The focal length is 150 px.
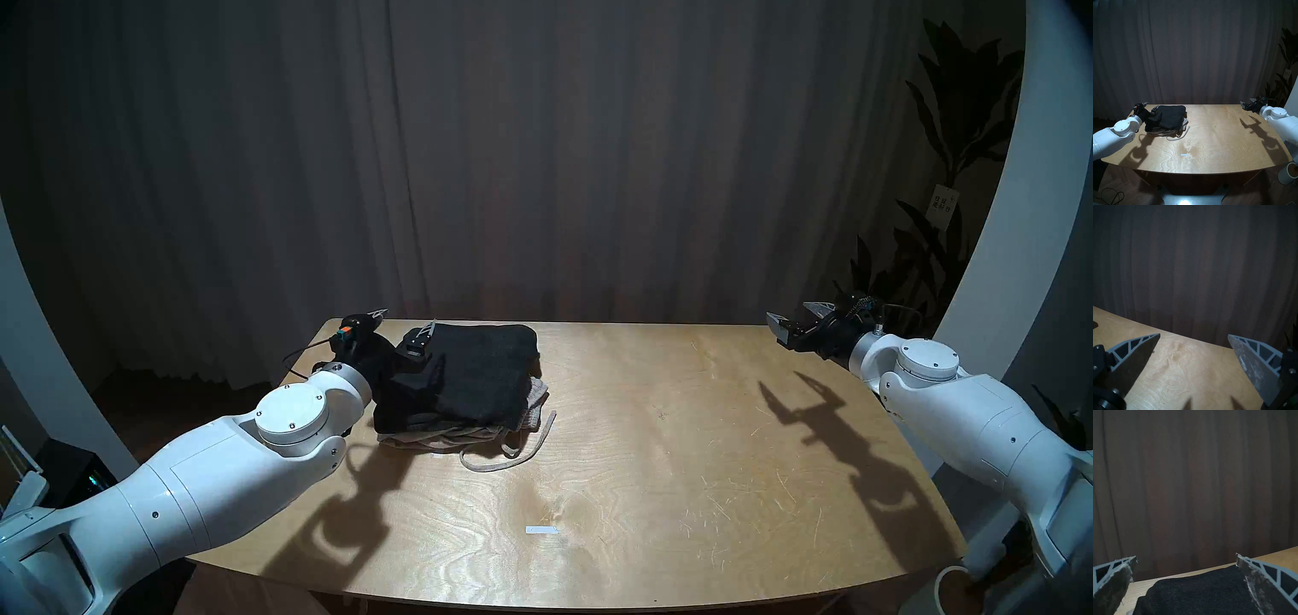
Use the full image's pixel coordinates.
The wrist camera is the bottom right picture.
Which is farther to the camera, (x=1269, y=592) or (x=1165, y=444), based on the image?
(x=1165, y=444)

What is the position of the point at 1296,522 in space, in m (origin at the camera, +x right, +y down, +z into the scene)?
(0.821, 0.073, 1.158)

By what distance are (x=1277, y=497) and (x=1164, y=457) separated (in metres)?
0.83

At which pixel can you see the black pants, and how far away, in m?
(1197,610), 0.157 m

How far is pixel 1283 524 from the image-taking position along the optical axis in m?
1.12

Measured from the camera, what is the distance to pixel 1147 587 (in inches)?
13.62

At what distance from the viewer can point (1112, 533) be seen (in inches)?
31.37

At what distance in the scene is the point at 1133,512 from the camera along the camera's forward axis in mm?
822

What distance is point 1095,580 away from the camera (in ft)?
0.23

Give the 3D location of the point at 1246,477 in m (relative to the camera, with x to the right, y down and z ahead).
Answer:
(0.331, -0.231, 0.967)

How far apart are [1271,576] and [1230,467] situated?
92.4 centimetres

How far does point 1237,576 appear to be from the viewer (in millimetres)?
232

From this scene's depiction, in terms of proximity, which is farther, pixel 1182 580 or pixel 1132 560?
pixel 1182 580

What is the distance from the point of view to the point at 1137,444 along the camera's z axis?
774mm

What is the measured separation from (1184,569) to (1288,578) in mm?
968

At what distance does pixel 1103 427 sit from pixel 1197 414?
0.53 metres

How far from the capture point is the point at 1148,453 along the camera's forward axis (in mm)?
798

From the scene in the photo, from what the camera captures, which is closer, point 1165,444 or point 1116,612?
point 1116,612
